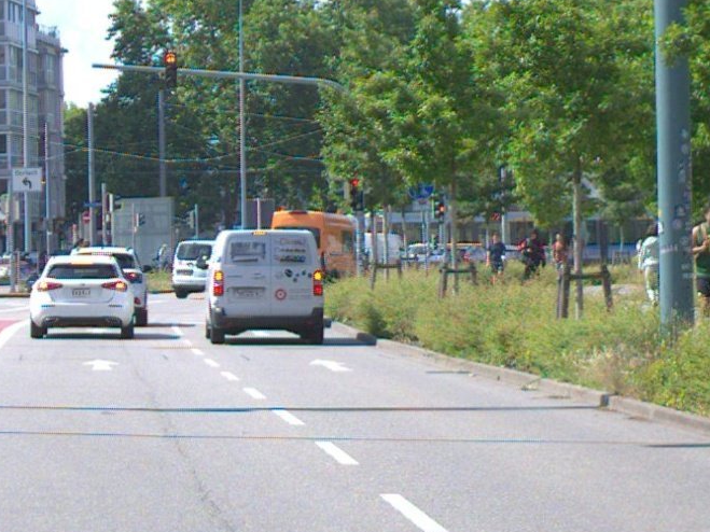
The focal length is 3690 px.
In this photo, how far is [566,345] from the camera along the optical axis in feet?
134

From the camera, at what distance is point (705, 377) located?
3220 centimetres

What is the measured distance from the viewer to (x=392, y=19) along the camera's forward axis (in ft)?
232

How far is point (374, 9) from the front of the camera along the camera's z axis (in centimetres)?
7108
